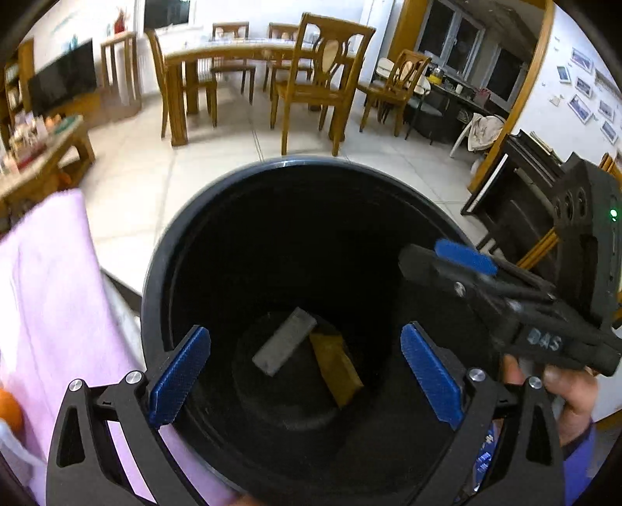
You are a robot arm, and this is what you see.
- Compare the depth of pixel <492, 204> and pixel <352, 67>; which is closer to the camera?
- Pixel <352, 67>
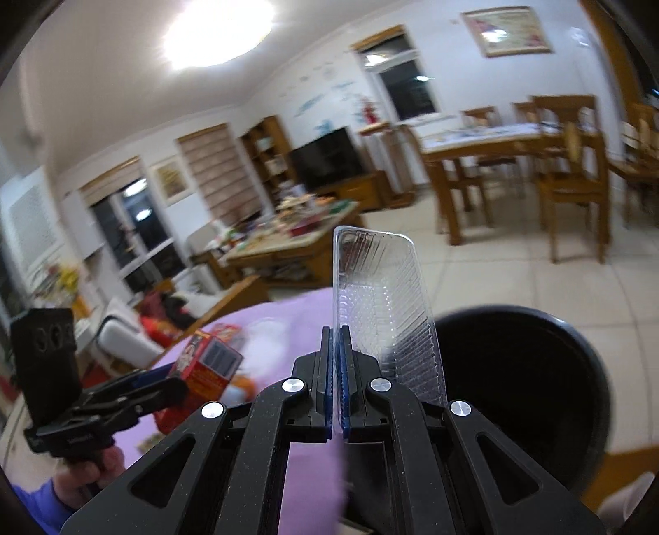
- Compare the depth of pixel <293, 201> and pixel <247, 114>; which is closer to the camera?
- Pixel <293, 201>
